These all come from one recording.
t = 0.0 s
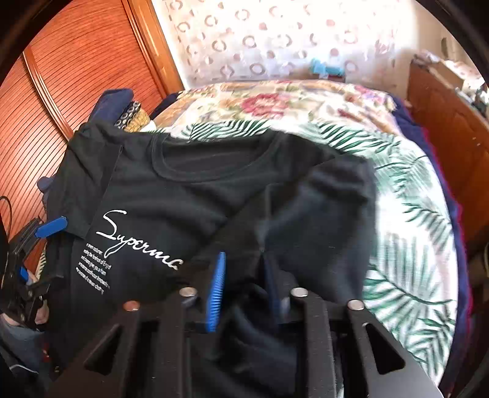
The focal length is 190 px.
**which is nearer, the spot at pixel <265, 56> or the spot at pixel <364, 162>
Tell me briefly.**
The spot at pixel <364, 162> is nearer.

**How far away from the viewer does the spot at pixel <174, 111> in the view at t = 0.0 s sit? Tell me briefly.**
Depth: 96.5 centimetres.

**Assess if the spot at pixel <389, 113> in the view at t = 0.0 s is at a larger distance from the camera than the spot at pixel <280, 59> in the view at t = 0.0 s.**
No

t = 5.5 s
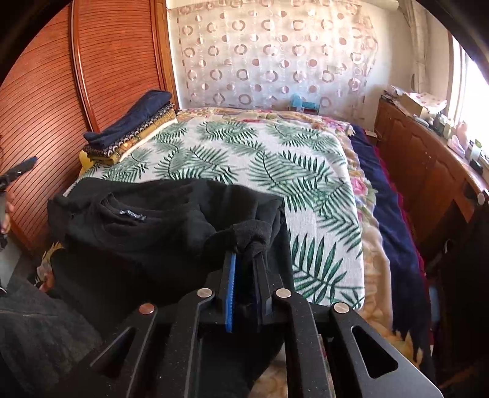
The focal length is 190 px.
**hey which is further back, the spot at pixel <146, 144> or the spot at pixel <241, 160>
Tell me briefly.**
The spot at pixel <146, 144>.

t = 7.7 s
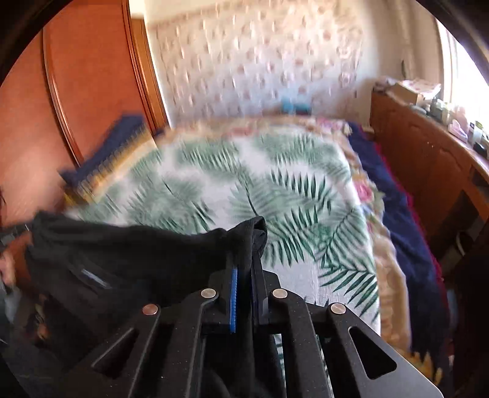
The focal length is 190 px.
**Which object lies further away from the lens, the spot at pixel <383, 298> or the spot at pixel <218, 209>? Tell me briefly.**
The spot at pixel <383, 298>, I'd say.

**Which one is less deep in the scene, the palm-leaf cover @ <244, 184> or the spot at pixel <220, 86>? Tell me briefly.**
Going with the palm-leaf cover @ <244, 184>.

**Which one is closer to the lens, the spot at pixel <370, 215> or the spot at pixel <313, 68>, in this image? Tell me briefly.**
The spot at pixel <370, 215> is closer to the camera.

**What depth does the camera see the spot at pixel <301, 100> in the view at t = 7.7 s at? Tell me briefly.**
Roughly 172.3 centimetres.

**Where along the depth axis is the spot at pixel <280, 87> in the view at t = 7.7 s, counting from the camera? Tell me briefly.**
It's roughly 169.3 centimetres from the lens.

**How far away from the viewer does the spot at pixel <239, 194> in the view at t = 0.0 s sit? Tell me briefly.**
The depth is 20.0 centimetres.

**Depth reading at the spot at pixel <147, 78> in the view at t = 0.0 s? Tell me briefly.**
Its depth is about 89.3 centimetres.

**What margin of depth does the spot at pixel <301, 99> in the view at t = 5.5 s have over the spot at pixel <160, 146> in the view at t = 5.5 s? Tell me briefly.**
It's 131.5 centimetres farther away.

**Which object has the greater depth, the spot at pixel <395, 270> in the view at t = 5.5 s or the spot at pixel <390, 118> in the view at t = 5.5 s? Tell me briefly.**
The spot at pixel <390, 118> in the view at t = 5.5 s lies farther out.

